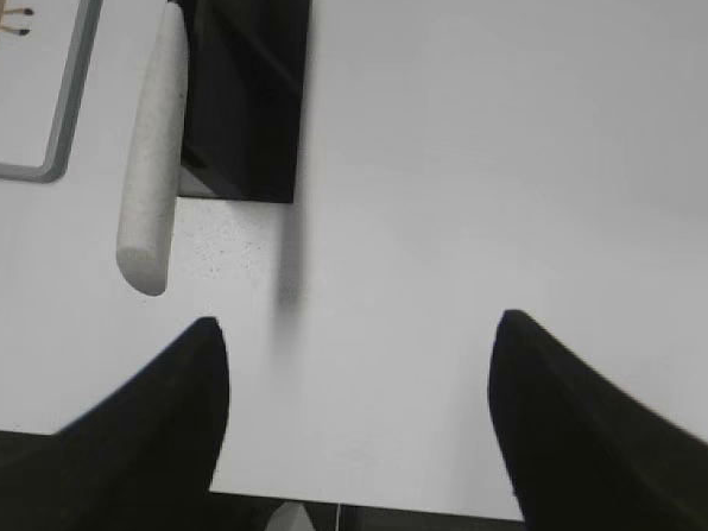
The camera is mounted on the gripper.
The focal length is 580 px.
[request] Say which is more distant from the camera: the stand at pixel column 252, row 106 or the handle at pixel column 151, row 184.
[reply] the stand
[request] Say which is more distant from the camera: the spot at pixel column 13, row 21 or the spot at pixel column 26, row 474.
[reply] the spot at pixel column 13, row 21
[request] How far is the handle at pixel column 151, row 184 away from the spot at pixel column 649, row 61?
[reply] around 13.3 inches
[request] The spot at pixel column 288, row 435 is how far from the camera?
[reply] around 14.8 inches
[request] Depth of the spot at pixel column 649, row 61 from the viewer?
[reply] around 15.4 inches
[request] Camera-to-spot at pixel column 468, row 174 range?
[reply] around 15.3 inches
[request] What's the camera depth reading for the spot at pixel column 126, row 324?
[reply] around 15.3 inches
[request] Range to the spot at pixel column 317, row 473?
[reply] around 14.6 inches
